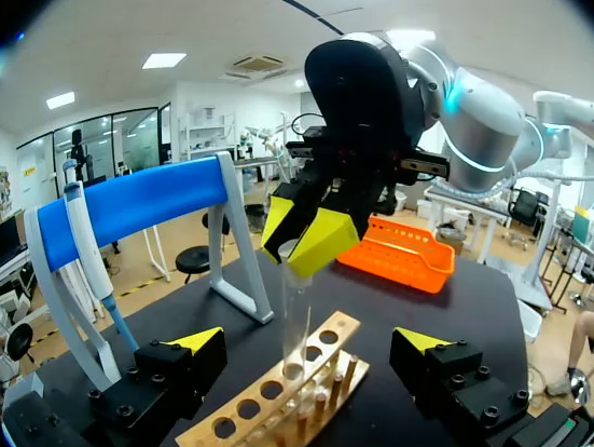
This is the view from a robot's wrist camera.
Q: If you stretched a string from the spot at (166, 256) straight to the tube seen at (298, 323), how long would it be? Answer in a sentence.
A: The estimated distance from the tube seen at (298, 323) to the spot at (166, 256) is 245.2 cm.
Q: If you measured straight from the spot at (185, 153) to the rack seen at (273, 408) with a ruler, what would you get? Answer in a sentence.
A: The 3D distance between the spot at (185, 153) and the rack seen at (273, 408) comes to 488.6 cm.
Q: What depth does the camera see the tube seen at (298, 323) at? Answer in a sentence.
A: In this image, the depth of the tube seen at (298, 323) is roughly 15.0 cm.
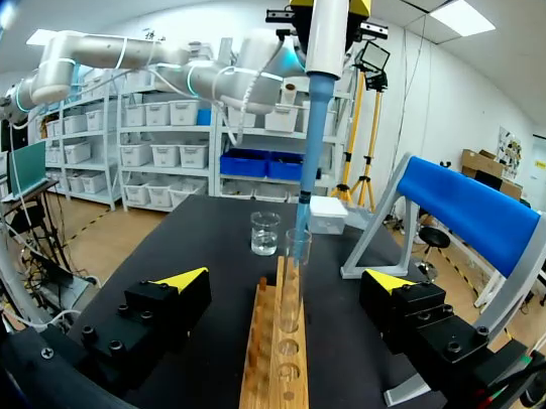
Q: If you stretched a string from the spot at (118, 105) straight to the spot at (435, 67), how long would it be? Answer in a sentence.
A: The estimated distance from the spot at (435, 67) to the spot at (118, 105) is 391.7 cm.
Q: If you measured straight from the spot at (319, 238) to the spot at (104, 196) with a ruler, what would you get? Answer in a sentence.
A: The 3D distance between the spot at (319, 238) and the spot at (104, 196) comes to 275.7 cm.
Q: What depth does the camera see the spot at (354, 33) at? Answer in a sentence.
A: In this image, the depth of the spot at (354, 33) is roughly 15.7 cm.
